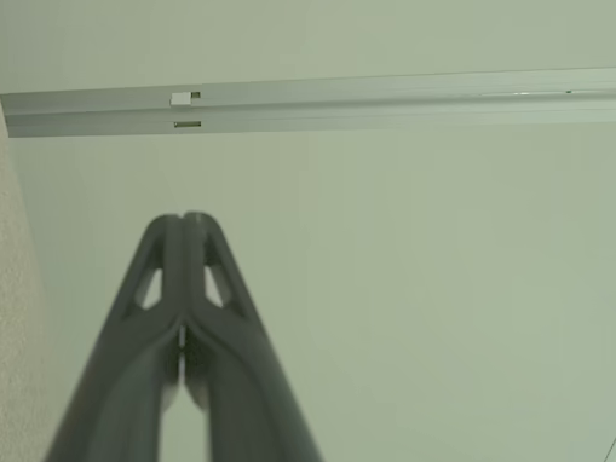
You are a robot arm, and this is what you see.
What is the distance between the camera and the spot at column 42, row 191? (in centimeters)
The spot at column 42, row 191 is at a depth of 73.4 cm.
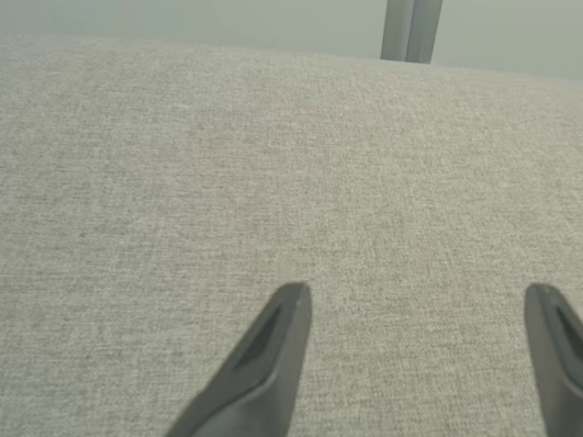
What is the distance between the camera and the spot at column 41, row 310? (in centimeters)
The spot at column 41, row 310 is at a depth of 16.7 cm.
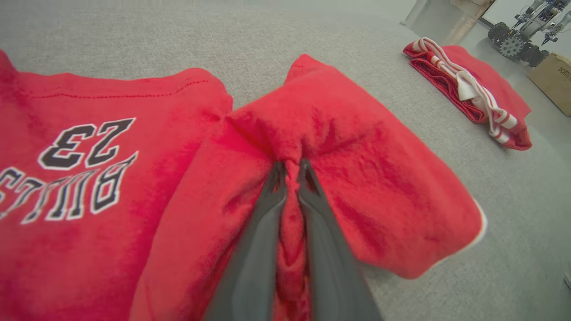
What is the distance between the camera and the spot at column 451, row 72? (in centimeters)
The spot at column 451, row 72 is at a depth of 24.9 cm.
